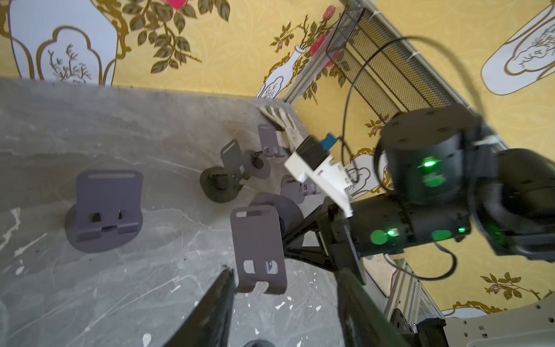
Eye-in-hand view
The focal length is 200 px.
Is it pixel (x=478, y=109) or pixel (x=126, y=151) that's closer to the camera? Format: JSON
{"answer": "pixel (x=126, y=151)"}

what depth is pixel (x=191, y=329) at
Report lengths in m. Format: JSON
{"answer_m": 0.066}

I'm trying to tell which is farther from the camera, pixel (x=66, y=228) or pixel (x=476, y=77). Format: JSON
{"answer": "pixel (x=476, y=77)"}

